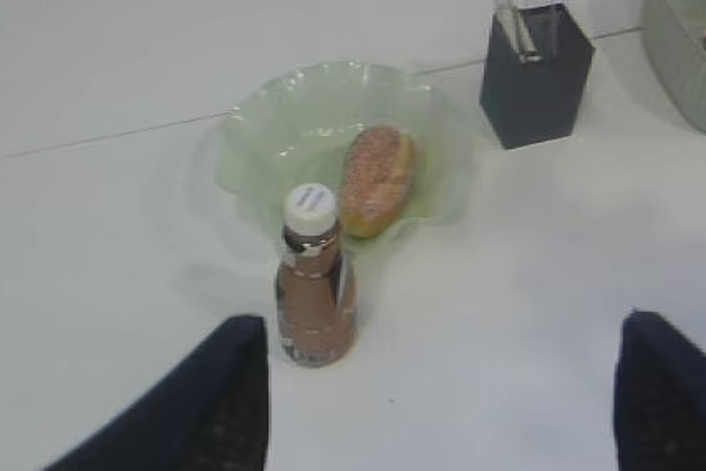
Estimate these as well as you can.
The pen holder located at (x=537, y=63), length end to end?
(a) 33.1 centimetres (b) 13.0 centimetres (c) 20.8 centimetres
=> b
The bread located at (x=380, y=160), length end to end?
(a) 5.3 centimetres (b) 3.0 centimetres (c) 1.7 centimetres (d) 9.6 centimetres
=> d
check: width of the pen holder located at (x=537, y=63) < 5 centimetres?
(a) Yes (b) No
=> b
